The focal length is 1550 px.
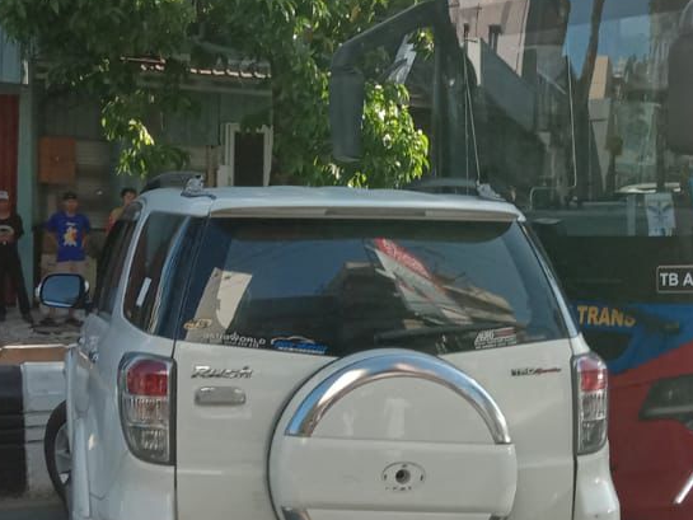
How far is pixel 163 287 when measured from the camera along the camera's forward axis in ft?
16.4

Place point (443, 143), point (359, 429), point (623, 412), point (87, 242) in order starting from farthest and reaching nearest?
point (87, 242), point (443, 143), point (623, 412), point (359, 429)

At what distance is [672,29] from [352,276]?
2398 mm

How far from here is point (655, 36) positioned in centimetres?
672

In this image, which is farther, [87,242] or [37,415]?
[87,242]

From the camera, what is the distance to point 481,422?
4.77 metres

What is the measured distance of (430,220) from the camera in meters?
5.15

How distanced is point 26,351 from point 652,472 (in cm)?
488

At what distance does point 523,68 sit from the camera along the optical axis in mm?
7387

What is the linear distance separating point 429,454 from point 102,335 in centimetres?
158

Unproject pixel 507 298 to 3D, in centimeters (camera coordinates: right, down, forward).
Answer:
(54, 13, 512)

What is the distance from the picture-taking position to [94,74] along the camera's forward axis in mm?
14890

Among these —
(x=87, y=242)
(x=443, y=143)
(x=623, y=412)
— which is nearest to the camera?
(x=623, y=412)

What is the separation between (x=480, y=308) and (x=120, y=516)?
1318 mm

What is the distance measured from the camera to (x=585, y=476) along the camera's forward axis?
5.07 m

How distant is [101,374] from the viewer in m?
5.31

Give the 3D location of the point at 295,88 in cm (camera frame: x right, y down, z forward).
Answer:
(-45, -154, 1396)

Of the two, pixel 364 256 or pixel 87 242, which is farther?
pixel 87 242

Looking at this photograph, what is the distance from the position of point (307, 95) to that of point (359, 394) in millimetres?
9480

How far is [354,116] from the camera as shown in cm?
821

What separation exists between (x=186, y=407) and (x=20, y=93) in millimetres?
16144

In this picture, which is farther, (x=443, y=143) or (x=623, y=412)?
(x=443, y=143)

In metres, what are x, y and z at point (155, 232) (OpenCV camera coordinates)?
(-0.70, -0.10, 5.77)
